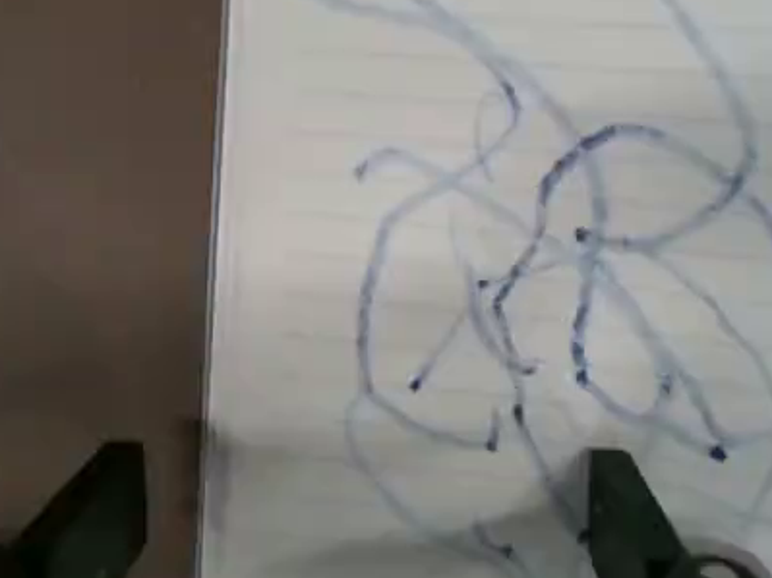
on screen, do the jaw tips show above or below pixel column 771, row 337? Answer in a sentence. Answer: In the image, the jaw tips are below pixel column 771, row 337.
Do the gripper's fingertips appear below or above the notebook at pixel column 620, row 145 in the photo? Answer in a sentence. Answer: The gripper's fingertips appear below the notebook at pixel column 620, row 145 in the photo.
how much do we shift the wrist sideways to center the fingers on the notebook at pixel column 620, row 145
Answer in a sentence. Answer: The side offset from the fingertips to the notebook at pixel column 620, row 145 works out to 47 millimeters to the right.
